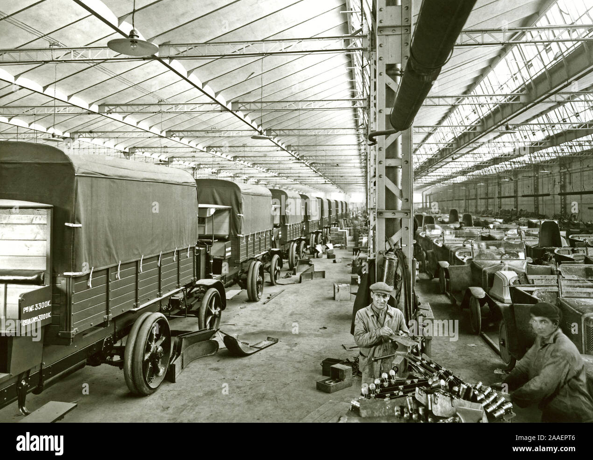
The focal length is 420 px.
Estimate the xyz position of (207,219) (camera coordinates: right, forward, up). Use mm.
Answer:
(-2446, 11511, 285)

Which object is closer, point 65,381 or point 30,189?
point 30,189

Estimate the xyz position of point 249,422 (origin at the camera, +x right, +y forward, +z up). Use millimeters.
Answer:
(-599, 5356, -2443)

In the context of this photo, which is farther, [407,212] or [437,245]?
[437,245]

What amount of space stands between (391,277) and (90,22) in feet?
39.9

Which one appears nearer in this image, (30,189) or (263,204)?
(30,189)

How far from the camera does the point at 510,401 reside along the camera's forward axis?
4.09m

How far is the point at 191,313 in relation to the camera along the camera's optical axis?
333 inches

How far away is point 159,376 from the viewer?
21.2ft

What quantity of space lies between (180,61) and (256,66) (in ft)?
10.5

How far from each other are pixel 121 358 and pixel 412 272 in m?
4.83

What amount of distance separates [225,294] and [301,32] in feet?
32.5

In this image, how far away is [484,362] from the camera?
7554 mm

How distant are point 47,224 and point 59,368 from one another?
1669 mm

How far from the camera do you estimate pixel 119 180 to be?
5636 millimetres

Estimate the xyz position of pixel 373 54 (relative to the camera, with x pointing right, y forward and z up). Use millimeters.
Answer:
(1879, 10244, 4274)

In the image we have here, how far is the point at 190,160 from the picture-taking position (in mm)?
39542

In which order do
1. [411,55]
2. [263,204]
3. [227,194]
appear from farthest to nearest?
[263,204] → [227,194] → [411,55]

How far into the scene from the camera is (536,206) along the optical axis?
1461 inches

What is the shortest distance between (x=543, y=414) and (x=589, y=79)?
64.9 ft

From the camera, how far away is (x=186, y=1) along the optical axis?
11.8 meters

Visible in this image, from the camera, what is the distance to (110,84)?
17437mm

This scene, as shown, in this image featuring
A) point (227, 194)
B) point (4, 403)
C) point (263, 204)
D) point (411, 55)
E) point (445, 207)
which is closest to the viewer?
point (411, 55)
